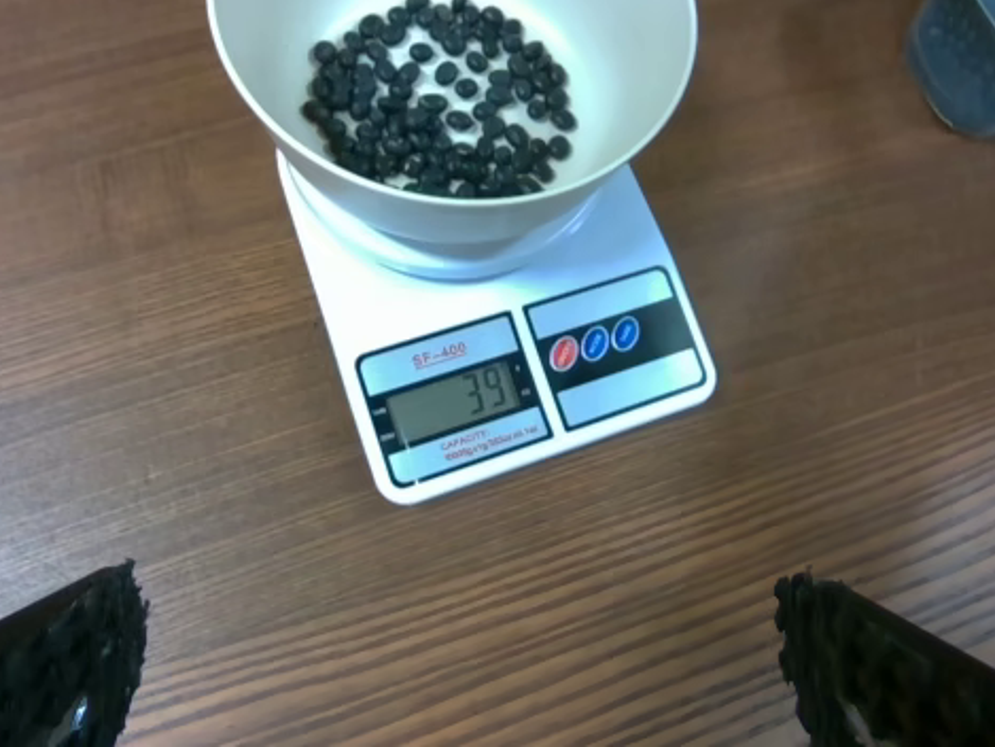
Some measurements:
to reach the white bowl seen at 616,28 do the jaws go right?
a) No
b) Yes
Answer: b
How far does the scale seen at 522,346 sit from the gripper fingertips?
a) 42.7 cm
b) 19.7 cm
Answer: b
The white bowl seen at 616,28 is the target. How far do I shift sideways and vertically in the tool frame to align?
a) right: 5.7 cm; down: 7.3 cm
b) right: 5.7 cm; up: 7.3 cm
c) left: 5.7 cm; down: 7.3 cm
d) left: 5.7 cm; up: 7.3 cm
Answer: b
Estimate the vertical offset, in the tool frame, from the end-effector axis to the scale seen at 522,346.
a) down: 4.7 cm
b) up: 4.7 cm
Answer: a
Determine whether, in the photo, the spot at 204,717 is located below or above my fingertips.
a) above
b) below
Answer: b
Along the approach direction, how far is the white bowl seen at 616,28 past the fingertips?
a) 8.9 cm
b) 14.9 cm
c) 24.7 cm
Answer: c
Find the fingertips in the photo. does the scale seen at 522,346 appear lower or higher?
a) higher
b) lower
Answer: a
